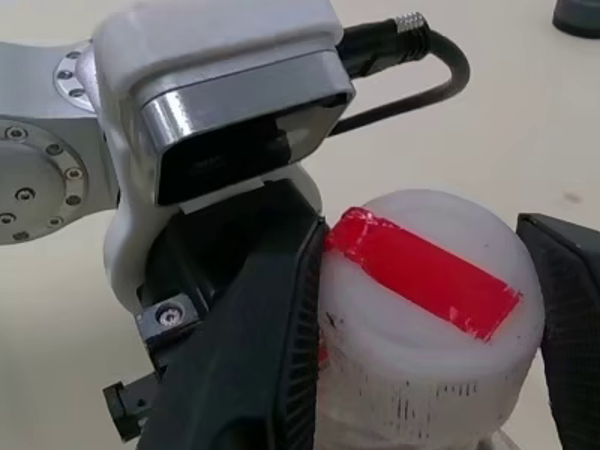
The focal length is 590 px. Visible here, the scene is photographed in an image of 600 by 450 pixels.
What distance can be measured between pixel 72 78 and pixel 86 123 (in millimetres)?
23

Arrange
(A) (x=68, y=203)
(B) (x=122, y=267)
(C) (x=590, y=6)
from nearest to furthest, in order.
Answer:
(B) (x=122, y=267)
(A) (x=68, y=203)
(C) (x=590, y=6)

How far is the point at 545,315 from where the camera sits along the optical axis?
86mm

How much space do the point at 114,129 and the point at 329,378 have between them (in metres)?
0.072

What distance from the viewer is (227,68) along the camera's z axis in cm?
10.9

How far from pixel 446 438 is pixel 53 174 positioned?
0.545 ft

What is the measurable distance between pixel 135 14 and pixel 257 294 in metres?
0.063

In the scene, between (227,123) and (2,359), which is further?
(2,359)

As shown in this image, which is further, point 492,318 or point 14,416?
point 14,416

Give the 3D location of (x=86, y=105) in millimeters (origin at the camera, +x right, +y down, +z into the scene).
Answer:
(-70, -40, 201)

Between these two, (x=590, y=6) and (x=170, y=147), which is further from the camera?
(x=590, y=6)

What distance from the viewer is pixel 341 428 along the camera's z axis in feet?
0.345

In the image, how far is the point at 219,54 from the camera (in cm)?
10.8

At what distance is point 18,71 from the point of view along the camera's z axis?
208 mm

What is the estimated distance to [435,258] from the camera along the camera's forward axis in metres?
0.086

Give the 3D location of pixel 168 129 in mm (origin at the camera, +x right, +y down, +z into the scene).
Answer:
(-23, -17, 106)

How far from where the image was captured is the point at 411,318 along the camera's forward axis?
0.082 m

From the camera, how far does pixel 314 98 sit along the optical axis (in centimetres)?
11.1

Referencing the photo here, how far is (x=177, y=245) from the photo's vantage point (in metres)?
0.159

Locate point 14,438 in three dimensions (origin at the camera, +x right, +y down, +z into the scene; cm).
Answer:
(-12.3, 9.2, 27.6)

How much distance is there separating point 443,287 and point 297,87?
0.049 m

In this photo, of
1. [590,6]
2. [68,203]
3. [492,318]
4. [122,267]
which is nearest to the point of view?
[492,318]

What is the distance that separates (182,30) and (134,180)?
4.8 centimetres
